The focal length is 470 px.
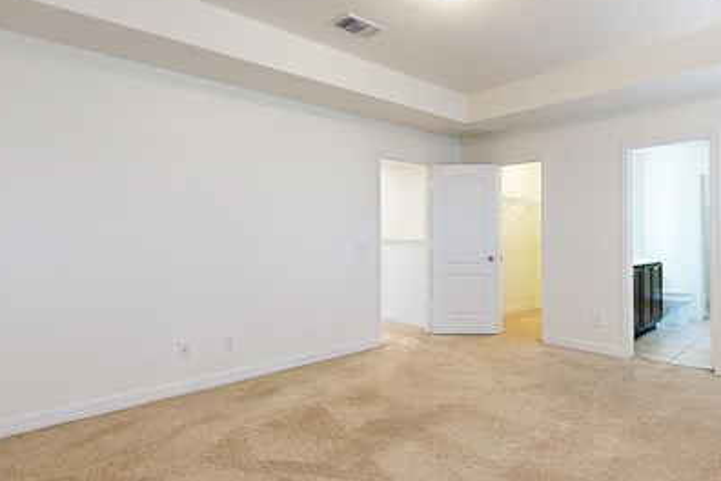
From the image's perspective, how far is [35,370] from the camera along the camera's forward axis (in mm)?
3361

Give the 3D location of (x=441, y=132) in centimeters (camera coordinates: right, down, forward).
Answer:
(97, -126, 539)

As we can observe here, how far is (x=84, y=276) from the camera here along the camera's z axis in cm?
350

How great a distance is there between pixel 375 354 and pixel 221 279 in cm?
162

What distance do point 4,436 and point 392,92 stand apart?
3.53m

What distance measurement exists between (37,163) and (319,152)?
6.67ft

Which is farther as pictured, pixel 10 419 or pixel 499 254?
pixel 499 254

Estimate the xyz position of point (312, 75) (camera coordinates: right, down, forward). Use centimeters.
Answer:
(-33, -127, 373)

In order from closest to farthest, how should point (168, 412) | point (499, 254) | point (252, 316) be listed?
point (168, 412)
point (252, 316)
point (499, 254)

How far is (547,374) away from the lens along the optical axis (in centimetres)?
378

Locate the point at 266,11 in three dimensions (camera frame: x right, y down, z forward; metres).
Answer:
(-0.58, -1.51, 3.27)

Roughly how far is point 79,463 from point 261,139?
2538 millimetres

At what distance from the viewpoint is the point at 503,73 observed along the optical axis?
4105mm

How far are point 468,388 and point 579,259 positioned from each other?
1.96 metres

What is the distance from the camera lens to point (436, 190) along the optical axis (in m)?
5.51

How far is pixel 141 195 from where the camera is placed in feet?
12.1

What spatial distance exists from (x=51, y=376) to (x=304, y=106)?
271cm

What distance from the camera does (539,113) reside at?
14.3 feet

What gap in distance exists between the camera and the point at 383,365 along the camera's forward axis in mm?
4316

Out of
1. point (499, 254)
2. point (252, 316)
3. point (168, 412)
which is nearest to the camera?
point (168, 412)

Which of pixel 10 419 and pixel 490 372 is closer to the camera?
pixel 10 419

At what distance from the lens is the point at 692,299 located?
18.6 ft

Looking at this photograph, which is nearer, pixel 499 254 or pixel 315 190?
pixel 315 190
